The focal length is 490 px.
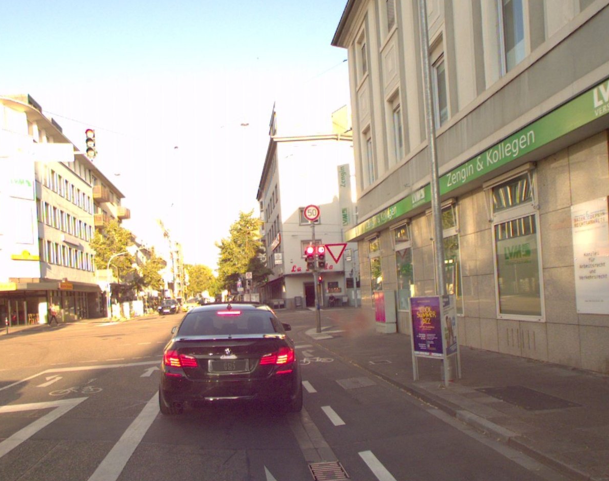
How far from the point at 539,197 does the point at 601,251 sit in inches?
63.2

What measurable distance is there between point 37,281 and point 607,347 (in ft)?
119

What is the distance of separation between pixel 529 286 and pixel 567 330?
1.22 m

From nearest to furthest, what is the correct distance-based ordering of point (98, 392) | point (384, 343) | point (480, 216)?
point (98, 392), point (480, 216), point (384, 343)

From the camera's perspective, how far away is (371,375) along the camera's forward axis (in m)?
8.59

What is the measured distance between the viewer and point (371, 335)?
608 inches

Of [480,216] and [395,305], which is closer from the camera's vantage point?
[480,216]

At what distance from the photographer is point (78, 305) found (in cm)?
4630

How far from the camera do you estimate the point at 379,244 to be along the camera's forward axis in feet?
56.4

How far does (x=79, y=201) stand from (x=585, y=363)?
4809 centimetres

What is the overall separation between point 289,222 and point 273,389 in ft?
139

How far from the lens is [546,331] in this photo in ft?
28.1

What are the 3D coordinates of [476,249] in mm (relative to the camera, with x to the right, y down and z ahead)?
(3424, 243, 10793)

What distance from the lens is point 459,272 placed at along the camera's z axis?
11.3m

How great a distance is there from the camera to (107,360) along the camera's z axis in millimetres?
11995

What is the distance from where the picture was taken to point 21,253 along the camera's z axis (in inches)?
1312

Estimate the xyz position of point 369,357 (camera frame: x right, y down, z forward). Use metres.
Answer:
(1.29, 2.44, 10.43)

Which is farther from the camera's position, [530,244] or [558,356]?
[530,244]

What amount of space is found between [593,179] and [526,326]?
2778 millimetres

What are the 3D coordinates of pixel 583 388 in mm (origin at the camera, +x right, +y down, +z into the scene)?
(3379, 1834, 6498)

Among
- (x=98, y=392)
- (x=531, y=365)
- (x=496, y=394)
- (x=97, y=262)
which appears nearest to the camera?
(x=496, y=394)

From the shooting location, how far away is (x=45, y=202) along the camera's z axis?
37490 millimetres

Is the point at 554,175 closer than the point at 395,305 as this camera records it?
Yes
